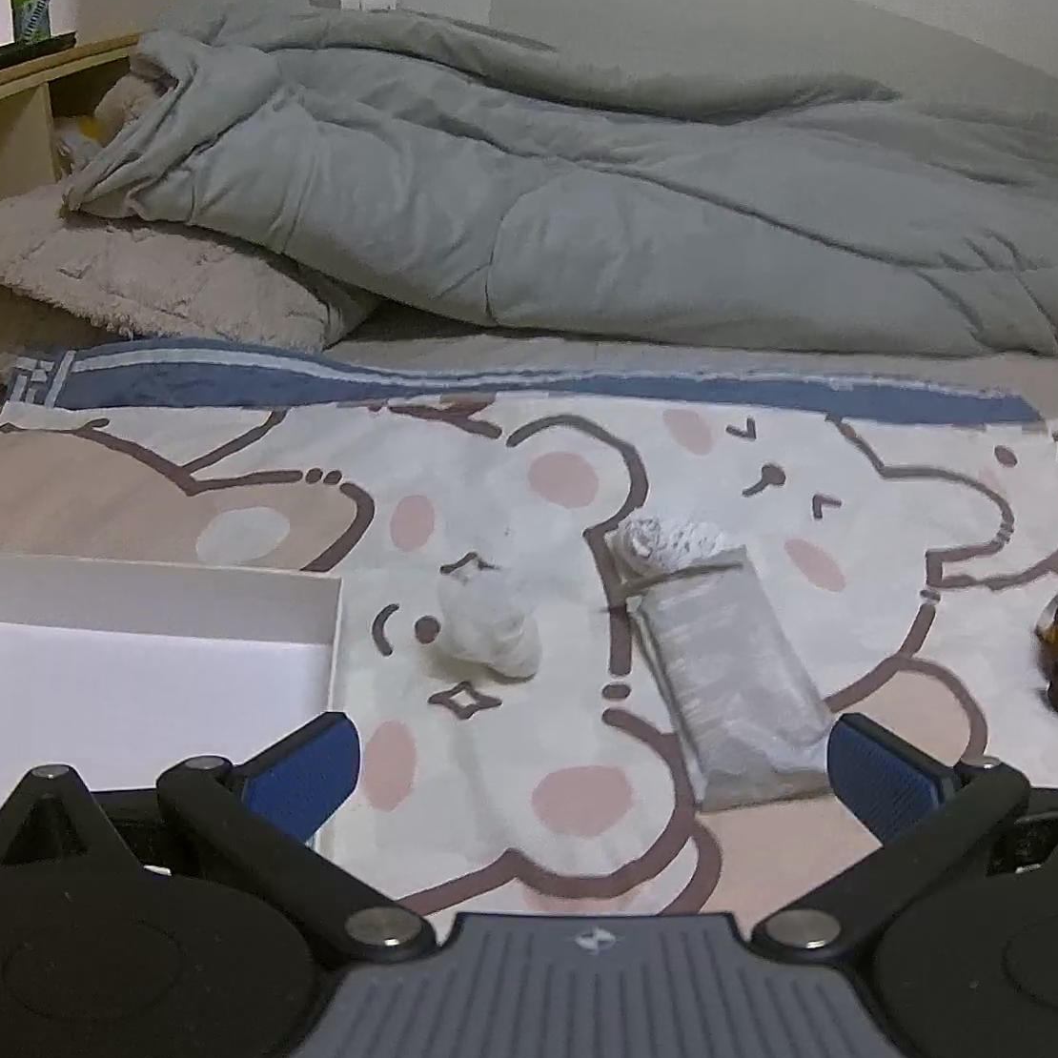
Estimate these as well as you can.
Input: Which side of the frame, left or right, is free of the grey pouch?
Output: Left
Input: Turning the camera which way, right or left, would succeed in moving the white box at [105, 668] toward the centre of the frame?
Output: Left
